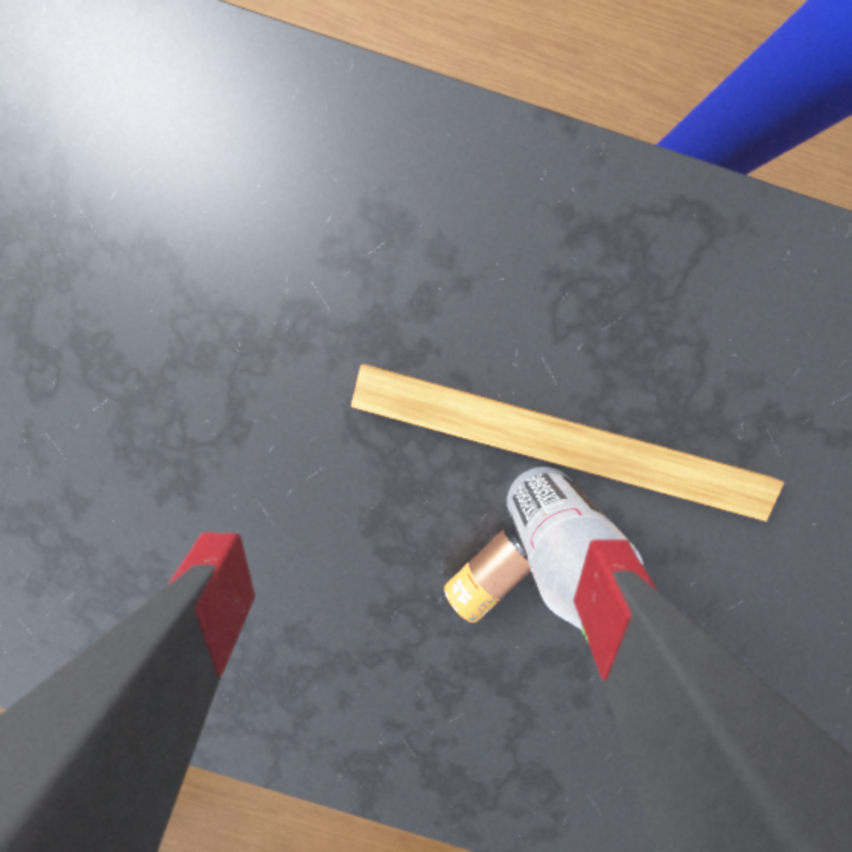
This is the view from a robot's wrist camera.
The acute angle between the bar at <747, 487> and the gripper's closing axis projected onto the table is 14°.
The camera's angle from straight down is 11°.
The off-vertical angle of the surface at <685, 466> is 89°.
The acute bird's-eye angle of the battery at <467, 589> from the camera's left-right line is 48°.
